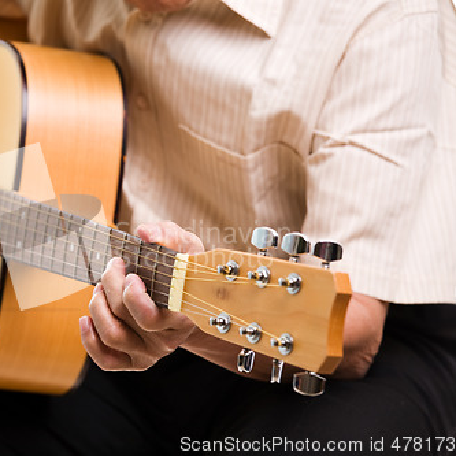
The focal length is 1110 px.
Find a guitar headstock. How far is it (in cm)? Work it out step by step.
Position in the image: (269, 300)
Opposite edges: (174, 273), (343, 321)
Size in pixels = sqrt((343 - 174)^2 + (321 - 273)^2) = 176 px
Physical size: about 19.4 cm
Depth = focal length * physical size / size in pixels = 1110 * 19.4 / 176 = 122.4 cm
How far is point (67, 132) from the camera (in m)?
1.705
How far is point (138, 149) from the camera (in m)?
1.818
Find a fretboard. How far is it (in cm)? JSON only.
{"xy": [54, 238], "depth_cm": 147.7}
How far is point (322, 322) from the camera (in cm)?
117.8
